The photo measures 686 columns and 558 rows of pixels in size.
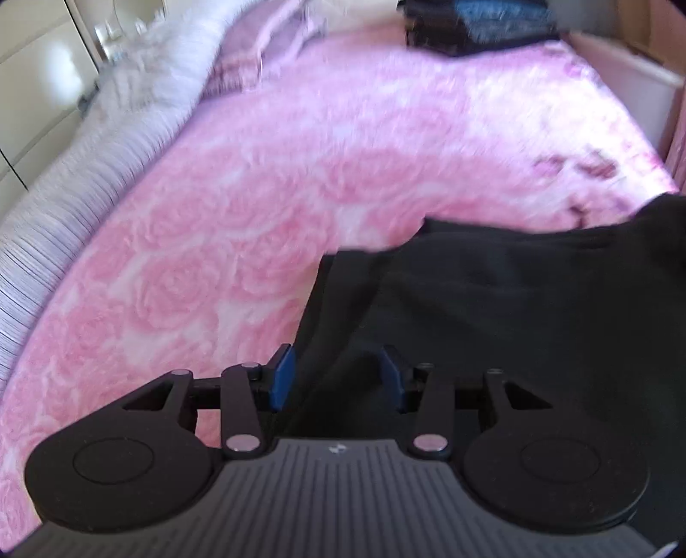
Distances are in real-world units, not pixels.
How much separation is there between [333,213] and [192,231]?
0.191 meters

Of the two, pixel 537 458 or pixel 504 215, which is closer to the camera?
pixel 537 458

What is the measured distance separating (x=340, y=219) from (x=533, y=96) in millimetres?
415

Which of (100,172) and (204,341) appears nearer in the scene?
(204,341)

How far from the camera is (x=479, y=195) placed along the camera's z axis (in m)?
0.290

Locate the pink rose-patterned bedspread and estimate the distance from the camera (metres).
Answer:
[257, 214], 0.358 metres

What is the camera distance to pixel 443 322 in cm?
18.6

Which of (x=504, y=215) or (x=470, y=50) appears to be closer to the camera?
(x=504, y=215)

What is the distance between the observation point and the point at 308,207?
340mm

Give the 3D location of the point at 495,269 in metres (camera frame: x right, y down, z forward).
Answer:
(0.109, -0.009, 0.209)

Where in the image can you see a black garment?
(514, 322)

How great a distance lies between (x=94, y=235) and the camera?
0.445 m

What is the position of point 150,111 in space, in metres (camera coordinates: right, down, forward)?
(-0.427, -0.380, 0.542)

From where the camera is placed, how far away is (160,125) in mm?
534

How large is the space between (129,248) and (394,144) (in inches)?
16.05

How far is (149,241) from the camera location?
396 mm

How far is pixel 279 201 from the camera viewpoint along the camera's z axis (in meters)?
0.362

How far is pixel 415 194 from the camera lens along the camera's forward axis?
31.2 centimetres

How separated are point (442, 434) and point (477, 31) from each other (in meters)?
0.744
